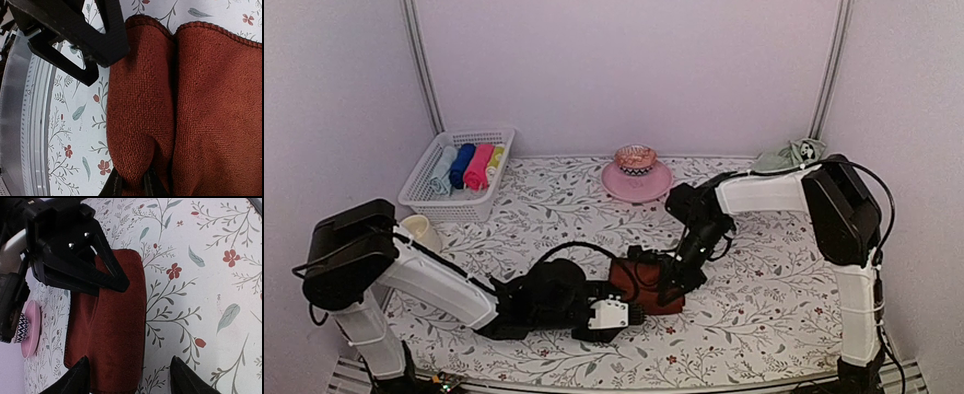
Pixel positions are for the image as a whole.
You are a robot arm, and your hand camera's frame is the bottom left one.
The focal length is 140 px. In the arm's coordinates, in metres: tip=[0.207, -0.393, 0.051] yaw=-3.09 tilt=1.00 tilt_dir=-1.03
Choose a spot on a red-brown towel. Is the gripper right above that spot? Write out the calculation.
Red-brown towel: pixel (119, 333)
Where the gripper would land: (156, 359)
Gap right in the image ≈ -0.012 m
Gap up in the image ≈ 0.025 m
Image right, in the arm's axes = (cos(yaw), sin(yaw)) = (cos(-3.09), sin(-3.09)) = (-0.999, -0.052)
Image up, in the arm's axes = (-sin(yaw), cos(yaw)) = (0.052, -0.999)
Move = gap right · image right + gap up · image up = -0.012 · (-0.999, -0.052) + 0.025 · (0.052, -0.999) = (0.013, -0.024) m
New position = tip + move = (0.207, -0.393) + (0.013, -0.024) = (0.220, -0.417) m
Distance to move = √(0.013² + (-0.024)²) = 0.027 m
Lined up (within 0.02 m)? 0.027 ≥ 0.02, so no
